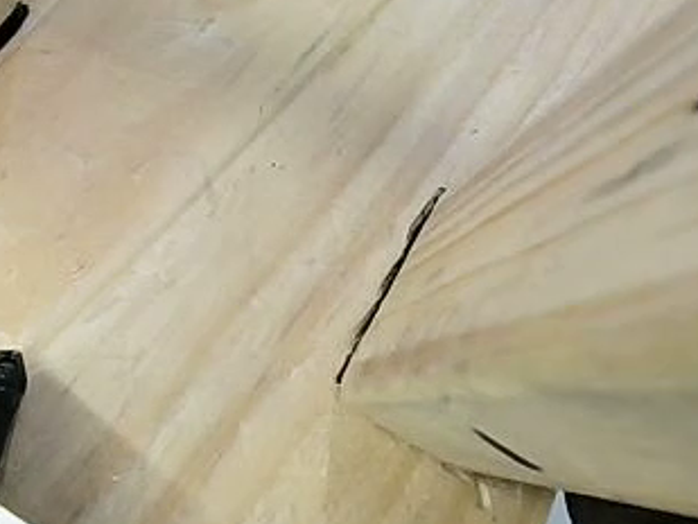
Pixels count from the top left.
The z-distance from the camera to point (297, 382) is 0.10 m.
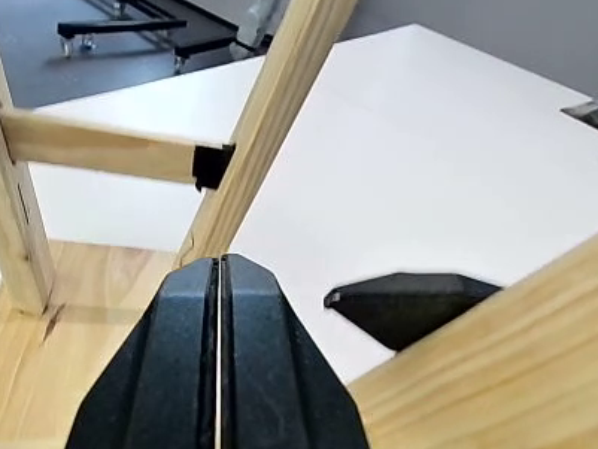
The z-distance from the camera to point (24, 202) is 0.23 m.
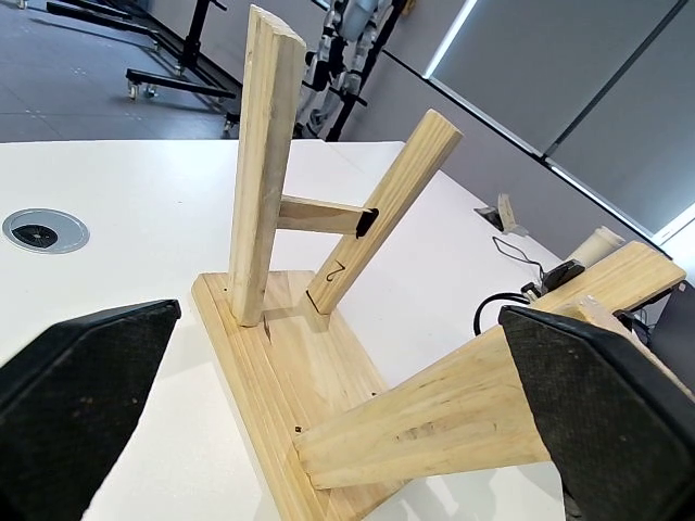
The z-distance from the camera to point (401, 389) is 0.16 m.
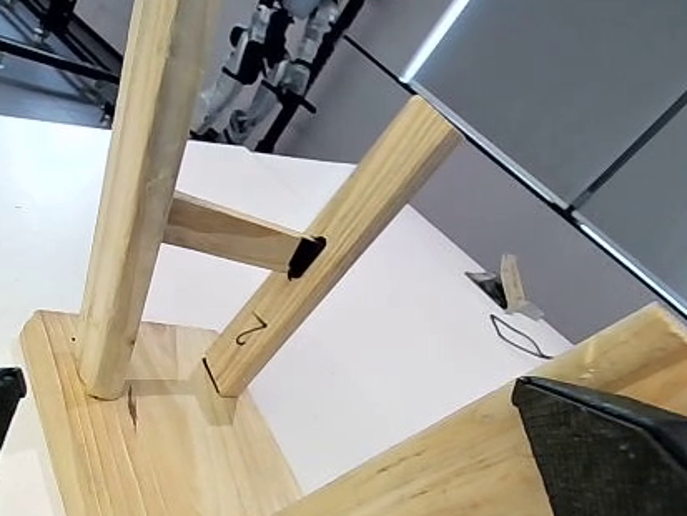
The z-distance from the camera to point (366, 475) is 0.14 m.
